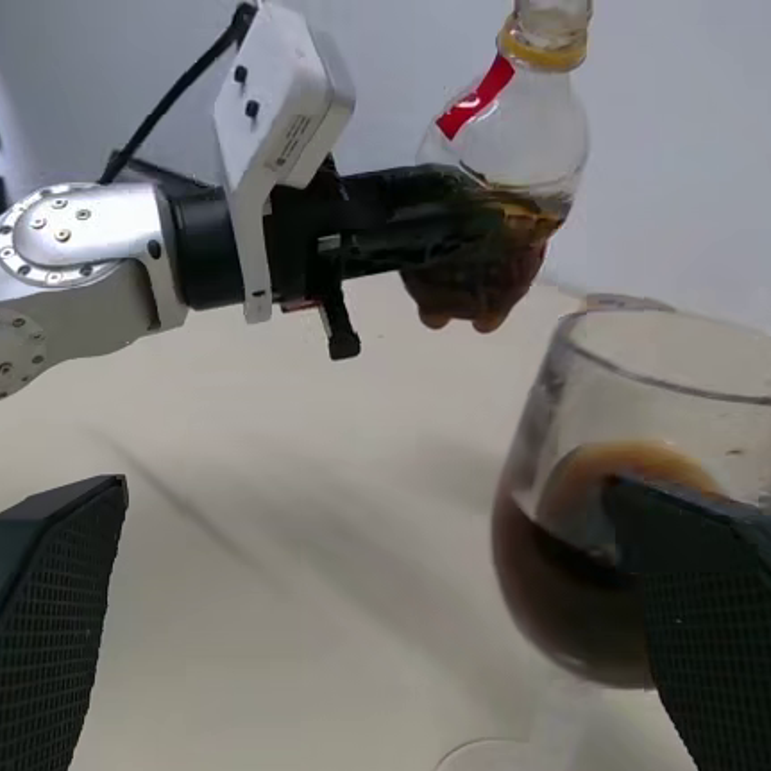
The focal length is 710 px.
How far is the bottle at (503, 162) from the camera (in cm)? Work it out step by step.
True size ≈ 6.4 cm
Edges: (421, 150), (581, 174)
Size in the image = √((581 - 421)² + (174 - 150)²) = 162 px
Distance from the camera = focal length × true size / size in the image = 710 × 6.4 / 162 = 28.0 cm
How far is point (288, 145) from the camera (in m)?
0.22
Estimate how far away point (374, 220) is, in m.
0.27
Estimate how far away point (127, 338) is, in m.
0.27
